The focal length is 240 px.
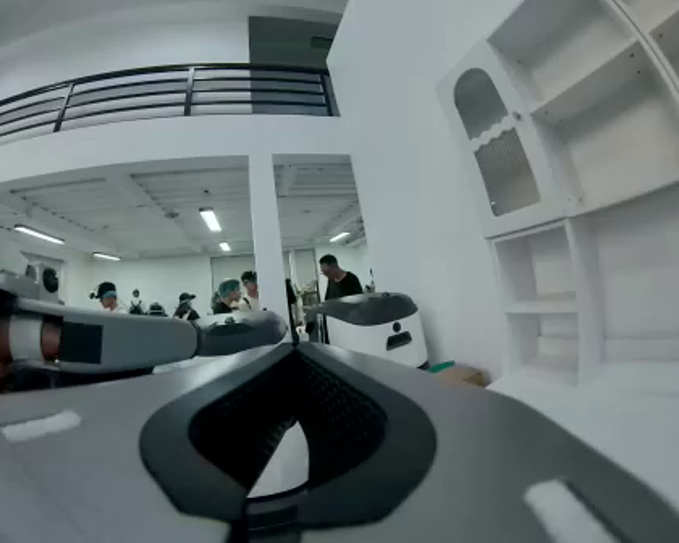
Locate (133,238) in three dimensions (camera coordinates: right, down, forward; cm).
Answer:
(-378.3, -48.2, 354.8)

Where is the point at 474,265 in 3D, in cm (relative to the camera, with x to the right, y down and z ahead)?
(66.5, -1.2, 116.3)

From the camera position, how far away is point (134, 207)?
2.54m

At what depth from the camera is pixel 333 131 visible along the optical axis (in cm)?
216.5

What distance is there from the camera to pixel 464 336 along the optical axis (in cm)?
127.1

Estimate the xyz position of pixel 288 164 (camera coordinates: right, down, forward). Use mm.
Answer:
(-482, -1040, 2179)

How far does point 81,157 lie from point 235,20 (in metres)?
2.78

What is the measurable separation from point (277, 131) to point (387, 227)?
1299 mm

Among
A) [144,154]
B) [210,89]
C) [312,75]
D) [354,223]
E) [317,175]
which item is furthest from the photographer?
[354,223]

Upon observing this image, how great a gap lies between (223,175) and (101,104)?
1.58 meters

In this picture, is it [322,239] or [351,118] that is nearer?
[351,118]

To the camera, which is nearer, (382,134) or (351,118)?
(382,134)

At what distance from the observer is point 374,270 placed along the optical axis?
210.5 cm

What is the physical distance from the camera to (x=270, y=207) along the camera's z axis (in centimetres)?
187.0

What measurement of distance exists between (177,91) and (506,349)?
3143 mm

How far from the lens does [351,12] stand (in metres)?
1.56

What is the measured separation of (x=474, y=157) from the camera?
0.78 m

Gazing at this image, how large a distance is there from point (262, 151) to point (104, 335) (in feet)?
7.02

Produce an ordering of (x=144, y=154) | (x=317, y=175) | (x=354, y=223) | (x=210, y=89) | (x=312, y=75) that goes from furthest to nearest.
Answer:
(x=354, y=223) → (x=317, y=175) → (x=312, y=75) → (x=210, y=89) → (x=144, y=154)

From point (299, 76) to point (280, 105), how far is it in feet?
1.77

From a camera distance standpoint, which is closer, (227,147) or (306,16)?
(227,147)

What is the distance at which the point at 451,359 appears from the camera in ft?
4.51

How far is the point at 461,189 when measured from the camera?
114.8cm
